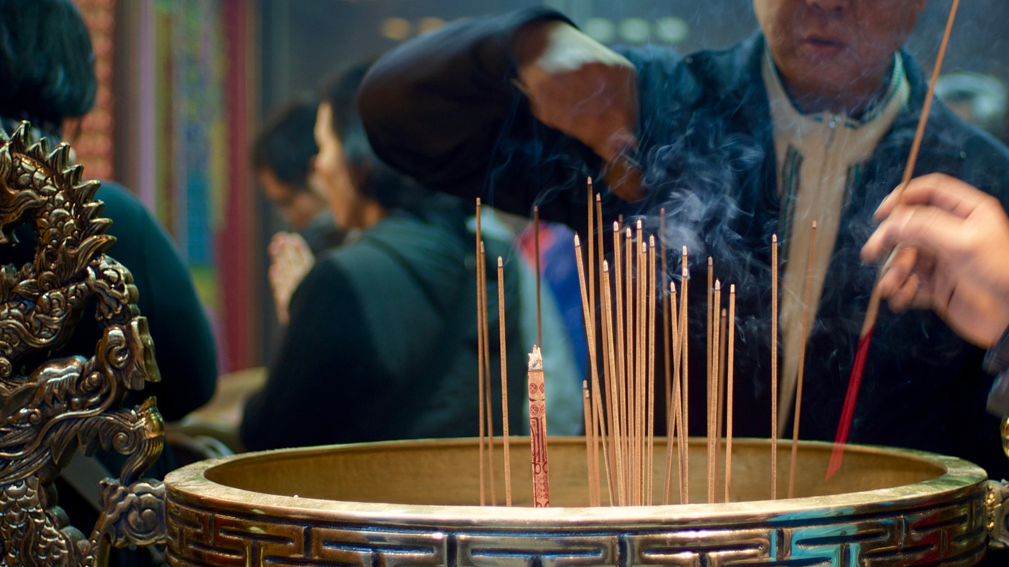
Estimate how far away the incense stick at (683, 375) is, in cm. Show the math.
Endpoints: (683, 246), (683, 503)
True size ≈ 23.5 cm
Apparent size = 503 - 246 = 257 px
Focal length ≈ 1040 px
Distance from the camera = focal length × true size / apparent size = 1040 × 23.5 / 257 = 95.1 cm
